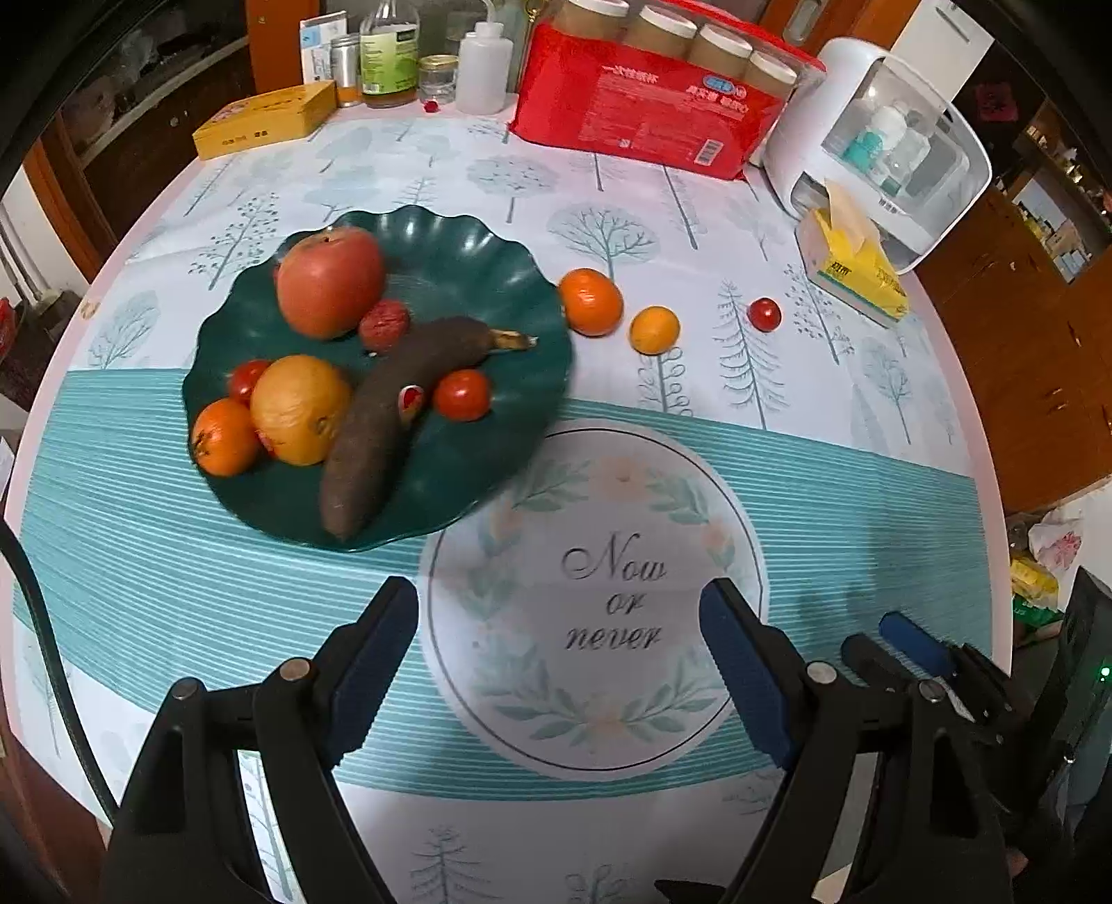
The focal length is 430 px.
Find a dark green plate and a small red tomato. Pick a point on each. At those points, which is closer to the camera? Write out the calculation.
Dark green plate: pixel (445, 265), depth ≈ 26.4 cm
Small red tomato: pixel (461, 397), depth ≈ 21.3 cm
Depths: 21.3 < 26.4
Closer to the camera: small red tomato
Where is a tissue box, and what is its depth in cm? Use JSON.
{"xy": [862, 277], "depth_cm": 33.1}
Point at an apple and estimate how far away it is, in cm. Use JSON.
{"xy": [330, 277], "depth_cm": 19.3}
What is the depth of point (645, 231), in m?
0.332
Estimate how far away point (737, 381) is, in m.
0.289
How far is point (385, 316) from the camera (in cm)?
21.3
